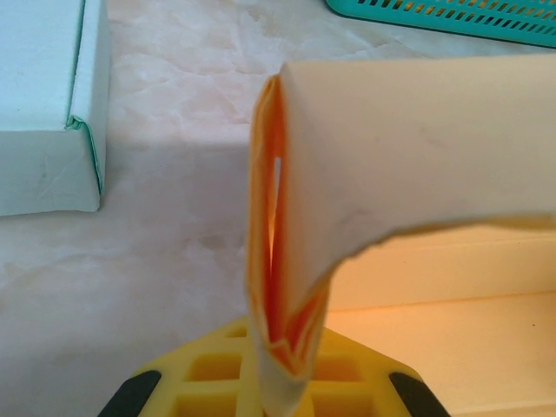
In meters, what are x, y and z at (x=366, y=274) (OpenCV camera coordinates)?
(0.035, 0.024, 0.128)

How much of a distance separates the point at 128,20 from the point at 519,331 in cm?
26.7

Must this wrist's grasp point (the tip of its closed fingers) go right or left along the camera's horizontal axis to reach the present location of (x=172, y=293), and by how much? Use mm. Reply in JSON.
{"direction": "left", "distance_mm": 39}

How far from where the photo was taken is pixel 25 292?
11.8 cm

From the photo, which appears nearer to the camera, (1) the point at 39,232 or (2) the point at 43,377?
(2) the point at 43,377

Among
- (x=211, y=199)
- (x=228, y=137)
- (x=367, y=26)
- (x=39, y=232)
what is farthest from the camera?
(x=367, y=26)

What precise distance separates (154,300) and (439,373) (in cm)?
11.1

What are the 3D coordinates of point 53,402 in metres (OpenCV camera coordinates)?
(-0.067, 0.059, 0.104)

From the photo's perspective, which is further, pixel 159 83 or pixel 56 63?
pixel 159 83

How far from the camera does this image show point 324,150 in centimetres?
6.5

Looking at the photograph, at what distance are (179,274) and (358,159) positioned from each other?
0.096 m

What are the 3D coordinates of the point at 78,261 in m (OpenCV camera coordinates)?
(-0.073, 0.019, 0.128)

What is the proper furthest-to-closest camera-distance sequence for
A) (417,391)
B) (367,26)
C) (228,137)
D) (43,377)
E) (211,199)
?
(367,26) → (228,137) → (211,199) → (43,377) → (417,391)

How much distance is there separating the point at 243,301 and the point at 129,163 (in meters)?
0.082

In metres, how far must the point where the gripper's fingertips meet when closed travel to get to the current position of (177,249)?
0.063

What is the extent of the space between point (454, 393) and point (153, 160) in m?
0.158

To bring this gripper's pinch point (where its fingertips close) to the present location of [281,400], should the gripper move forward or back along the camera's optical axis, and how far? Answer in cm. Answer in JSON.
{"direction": "back", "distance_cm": 3.9}

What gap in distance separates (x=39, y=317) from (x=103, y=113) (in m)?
0.088

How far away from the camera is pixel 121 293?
0.125m

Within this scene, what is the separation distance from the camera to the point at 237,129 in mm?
184

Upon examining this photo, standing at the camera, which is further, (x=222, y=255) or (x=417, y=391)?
(x=222, y=255)

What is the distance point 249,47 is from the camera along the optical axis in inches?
8.95

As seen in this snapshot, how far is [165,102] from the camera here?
0.182 m

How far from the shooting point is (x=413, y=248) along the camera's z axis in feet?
0.413

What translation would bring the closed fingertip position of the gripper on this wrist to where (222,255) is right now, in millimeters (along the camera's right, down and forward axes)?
(-21, -16, 49)

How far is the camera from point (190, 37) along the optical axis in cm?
21.7

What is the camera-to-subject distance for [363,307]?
0.456 ft
